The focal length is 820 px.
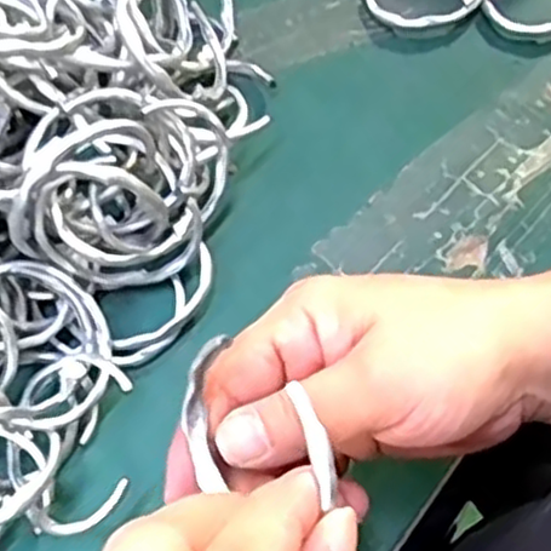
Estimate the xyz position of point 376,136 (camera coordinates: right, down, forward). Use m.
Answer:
(0.048, -0.066, 0.389)

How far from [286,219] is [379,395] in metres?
0.154

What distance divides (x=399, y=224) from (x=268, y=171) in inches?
2.61

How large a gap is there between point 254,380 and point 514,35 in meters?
0.247

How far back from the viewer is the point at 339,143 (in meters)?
0.389

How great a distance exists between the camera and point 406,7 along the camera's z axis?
0.412m

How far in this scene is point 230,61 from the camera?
1.334 feet

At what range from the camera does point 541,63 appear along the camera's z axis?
396mm

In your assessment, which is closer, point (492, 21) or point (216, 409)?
point (216, 409)

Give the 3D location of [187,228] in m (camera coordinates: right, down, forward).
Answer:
(-0.037, -0.020, 0.349)

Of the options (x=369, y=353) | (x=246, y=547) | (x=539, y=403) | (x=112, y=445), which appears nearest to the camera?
(x=246, y=547)

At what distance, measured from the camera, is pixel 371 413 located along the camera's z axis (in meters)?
0.238

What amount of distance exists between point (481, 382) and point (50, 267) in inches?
7.27

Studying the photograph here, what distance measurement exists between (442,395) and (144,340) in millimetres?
152

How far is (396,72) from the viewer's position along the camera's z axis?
40.4cm

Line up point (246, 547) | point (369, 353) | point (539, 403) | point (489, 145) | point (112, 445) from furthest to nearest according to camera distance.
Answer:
1. point (489, 145)
2. point (112, 445)
3. point (539, 403)
4. point (369, 353)
5. point (246, 547)

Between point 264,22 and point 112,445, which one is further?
point 264,22

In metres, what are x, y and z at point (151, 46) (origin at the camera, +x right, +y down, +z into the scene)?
(-0.055, -0.102, 0.372)

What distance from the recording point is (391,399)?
235 millimetres

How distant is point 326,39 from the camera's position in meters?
0.412

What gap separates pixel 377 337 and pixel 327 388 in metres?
0.021

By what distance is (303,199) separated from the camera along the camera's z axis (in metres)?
0.379

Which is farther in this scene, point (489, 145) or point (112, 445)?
point (489, 145)
